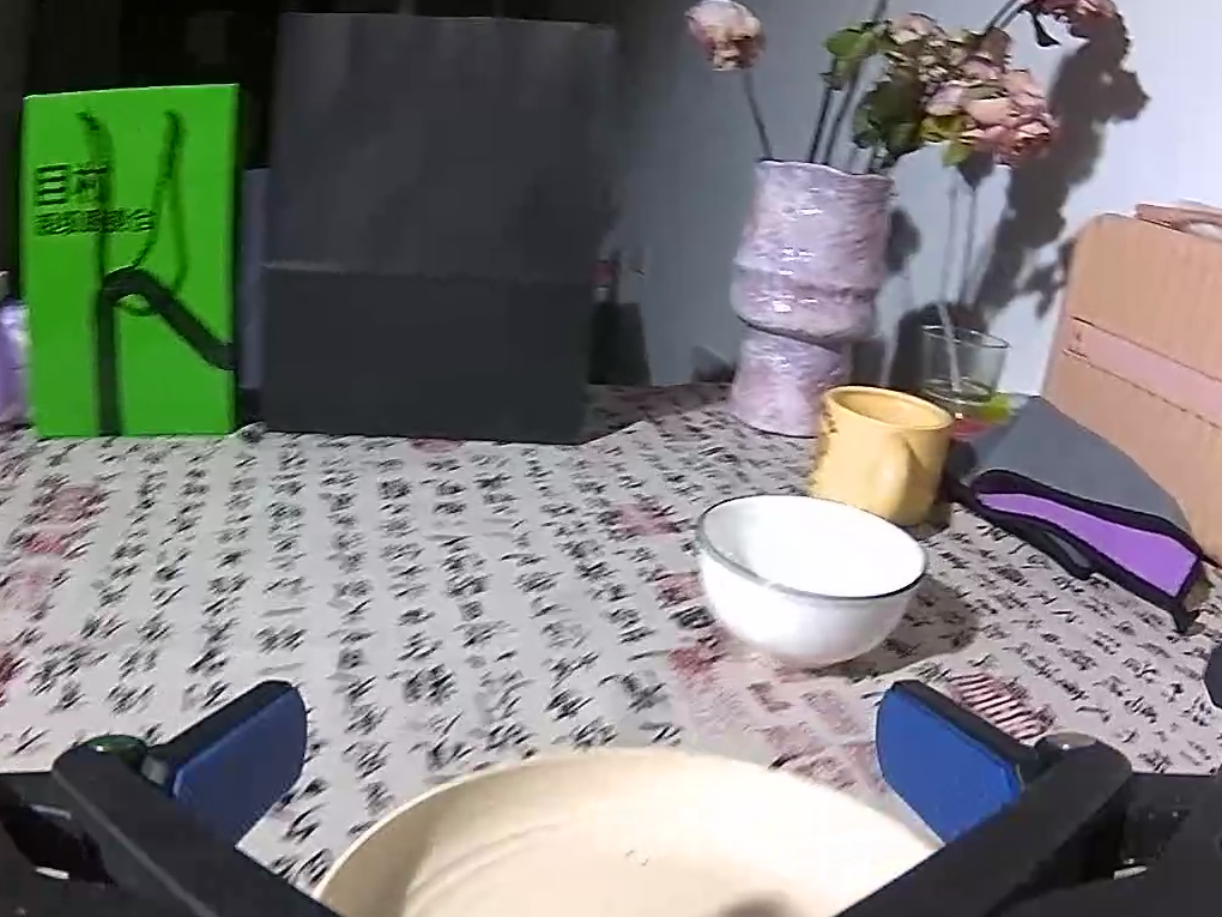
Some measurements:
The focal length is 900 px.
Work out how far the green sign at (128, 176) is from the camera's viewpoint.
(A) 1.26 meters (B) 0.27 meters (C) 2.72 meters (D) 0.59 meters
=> D
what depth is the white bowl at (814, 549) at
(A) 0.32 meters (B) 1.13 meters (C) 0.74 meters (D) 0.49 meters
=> D
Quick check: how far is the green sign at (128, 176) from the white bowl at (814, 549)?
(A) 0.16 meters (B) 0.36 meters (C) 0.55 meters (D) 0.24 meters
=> C
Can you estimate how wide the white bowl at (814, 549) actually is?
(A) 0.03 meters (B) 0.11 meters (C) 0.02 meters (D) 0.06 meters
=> B
